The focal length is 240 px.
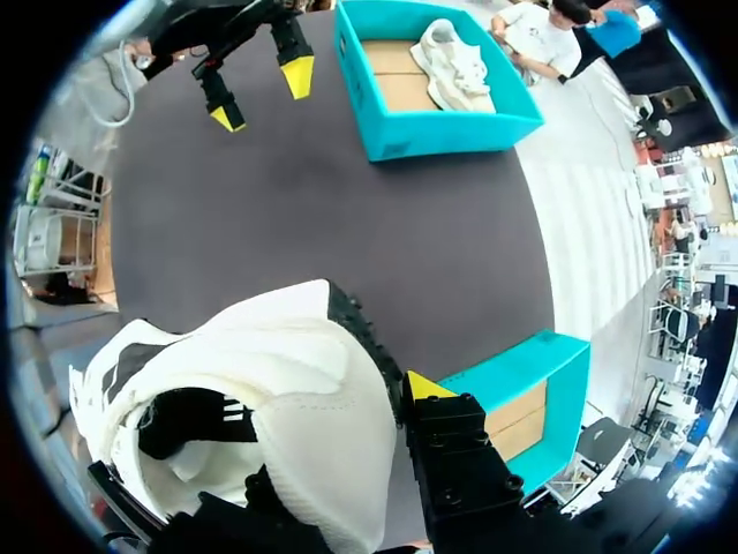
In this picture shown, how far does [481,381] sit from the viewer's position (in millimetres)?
372

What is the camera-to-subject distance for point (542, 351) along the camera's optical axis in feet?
1.242

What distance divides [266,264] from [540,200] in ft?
1.887

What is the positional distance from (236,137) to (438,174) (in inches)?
15.33

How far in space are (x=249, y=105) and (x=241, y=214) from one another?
24.0 cm

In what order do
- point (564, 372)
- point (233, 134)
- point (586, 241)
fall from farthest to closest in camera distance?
point (586, 241) → point (564, 372) → point (233, 134)

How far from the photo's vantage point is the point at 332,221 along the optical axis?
1.231ft

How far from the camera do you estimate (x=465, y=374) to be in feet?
1.355

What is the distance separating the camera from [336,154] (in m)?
0.369

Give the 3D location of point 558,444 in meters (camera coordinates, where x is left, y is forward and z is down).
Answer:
(-0.458, 0.411, 0.425)

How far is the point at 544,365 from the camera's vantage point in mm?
334

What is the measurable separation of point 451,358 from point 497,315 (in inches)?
4.85

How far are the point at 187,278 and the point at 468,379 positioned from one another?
540mm

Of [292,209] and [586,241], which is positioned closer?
[292,209]

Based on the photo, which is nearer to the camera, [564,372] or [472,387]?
[472,387]

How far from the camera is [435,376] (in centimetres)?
41.9

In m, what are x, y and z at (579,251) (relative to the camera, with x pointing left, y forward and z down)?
(-0.505, 0.481, -0.086)

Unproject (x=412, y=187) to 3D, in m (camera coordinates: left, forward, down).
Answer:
(-0.046, 0.395, -0.166)

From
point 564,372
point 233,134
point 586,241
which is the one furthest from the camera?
point 586,241

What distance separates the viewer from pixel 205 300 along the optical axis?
34.1cm

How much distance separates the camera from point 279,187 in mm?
356

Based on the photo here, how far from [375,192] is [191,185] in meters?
0.355
